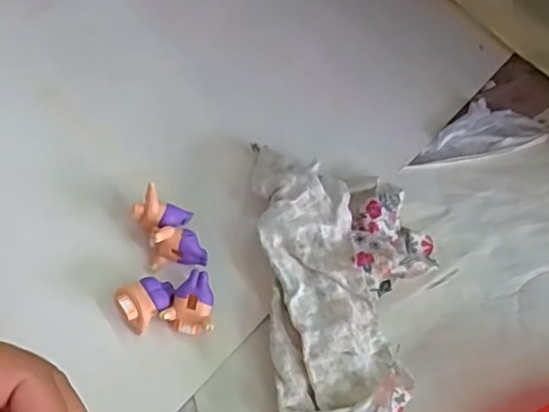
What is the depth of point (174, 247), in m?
0.298
